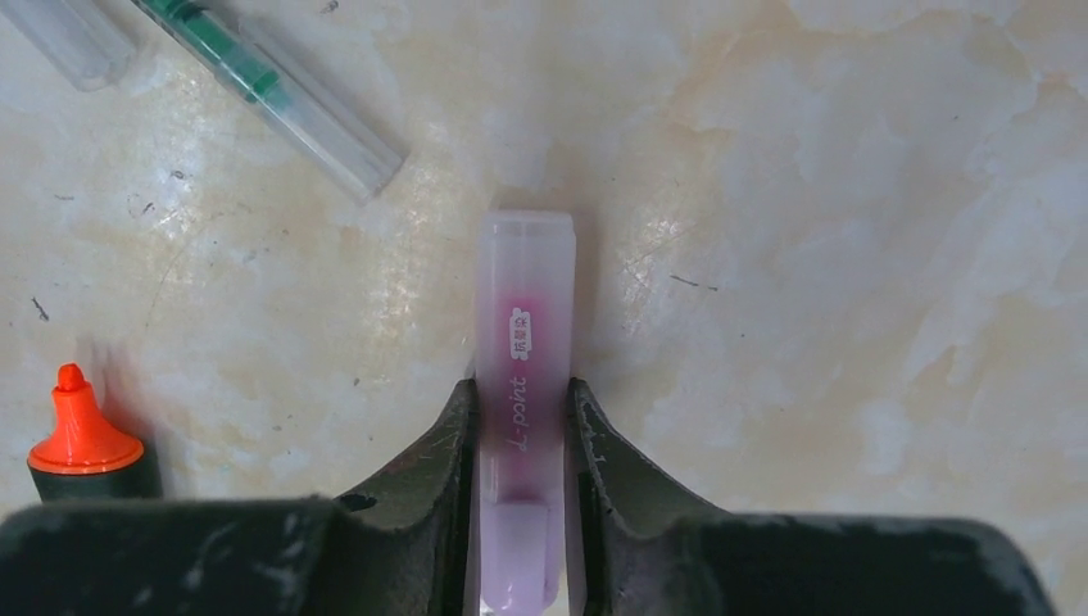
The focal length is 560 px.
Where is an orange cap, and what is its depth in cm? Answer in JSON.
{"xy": [89, 448], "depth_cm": 14.5}
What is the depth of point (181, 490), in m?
0.17
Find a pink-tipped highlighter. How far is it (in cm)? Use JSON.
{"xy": [526, 238], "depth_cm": 12.5}
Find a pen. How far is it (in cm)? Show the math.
Pixel: (246, 60)
Edge pixels: (248, 104), (289, 58)
Apparent span = sqrt((289 - 248)^2 + (104 - 58)^2) = 62 px
Actual span ≈ 1.4 cm
Depth = focal length * actual span / apparent span = 560 * 1.4 / 62 = 12.6 cm
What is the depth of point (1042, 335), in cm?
14.5
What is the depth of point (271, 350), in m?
0.15
